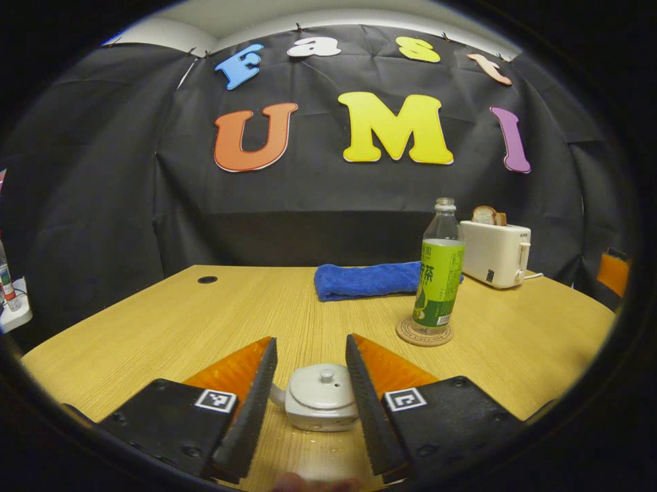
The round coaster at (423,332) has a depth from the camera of twenty-six centimetres.
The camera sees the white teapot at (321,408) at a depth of nine centimetres.
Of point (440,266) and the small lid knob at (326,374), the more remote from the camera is point (440,266).
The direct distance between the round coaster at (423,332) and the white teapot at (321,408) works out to twenty-two centimetres.
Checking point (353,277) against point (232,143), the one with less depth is point (353,277).
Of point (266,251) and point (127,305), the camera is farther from point (266,251).
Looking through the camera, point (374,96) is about fifty-four centimetres away.
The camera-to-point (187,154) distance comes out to sixty-one centimetres.
